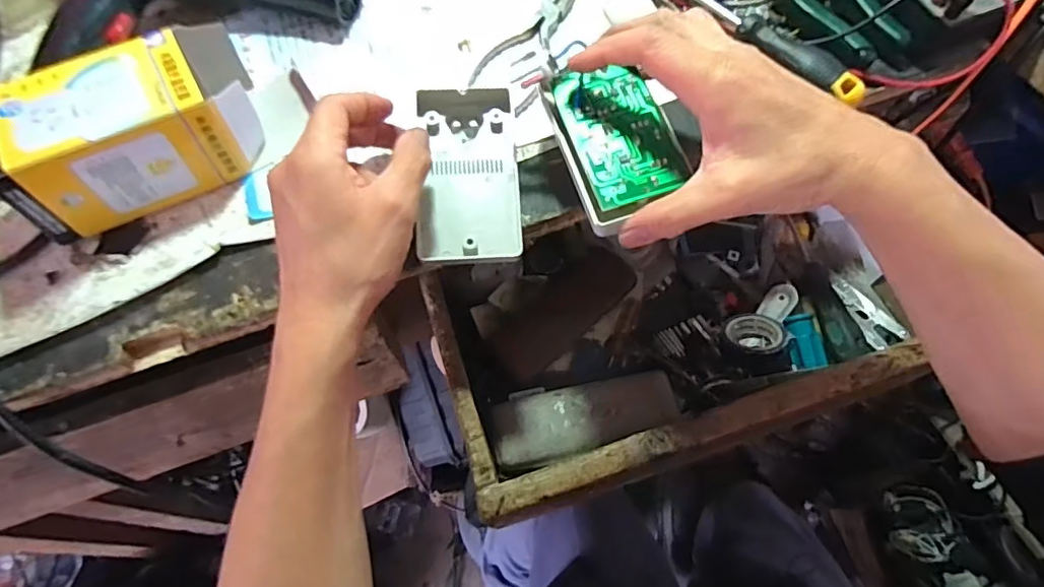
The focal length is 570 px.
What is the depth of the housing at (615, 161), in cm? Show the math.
Endpoints: (552, 76), (618, 232)
Physical size ≈ 10.0 cm
Size in the image = √((618 − 552)² + (232 − 76)²) = 169 px
Depth = focal length × physical size / size in the image = 570 × 10.0 / 169 = 33.7 cm
